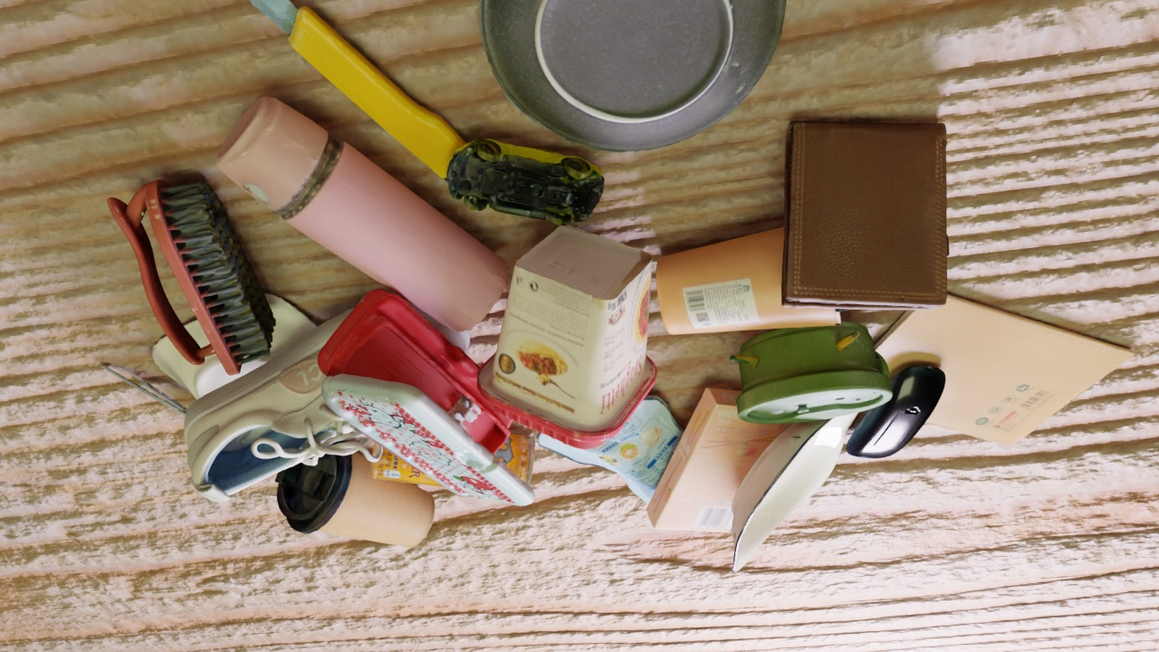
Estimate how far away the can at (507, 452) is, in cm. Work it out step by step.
Edges: (371, 465), (533, 456)
Real span across the view ≈ 15.2 cm
Span in the image = √((533 - 371)² + (465 - 456)²) = 162 px
Focal length ≈ 830 px
Distance from the camera = focal length × real span / span in the image = 830 × 15.2 / 162 = 77.9 cm
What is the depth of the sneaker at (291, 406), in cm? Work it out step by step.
Edges: (195, 488), (365, 436)
Real span across the view ≈ 13.8 cm
Span in the image = √((365 - 195)² + (488 - 436)²) = 178 px
Distance from the camera = focal length × real span / span in the image = 830 × 13.8 / 178 = 64.3 cm
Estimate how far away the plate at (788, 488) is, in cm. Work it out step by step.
Edges: (855, 414), (734, 542)
Real span across the view ≈ 15.9 cm
Span in the image = √((855 - 734)² + (542 - 414)²) = 176 px
Distance from the camera = focal length × real span / span in the image = 830 × 15.9 / 176 = 75.0 cm
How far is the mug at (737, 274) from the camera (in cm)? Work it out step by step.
Edges: (663, 323), (838, 311)
Real span across the view ≈ 12.7 cm
Span in the image = √((838 - 663)² + (323 - 311)²) = 175 px
Distance from the camera = focal length × real span / span in the image = 830 × 12.7 / 175 = 60.2 cm
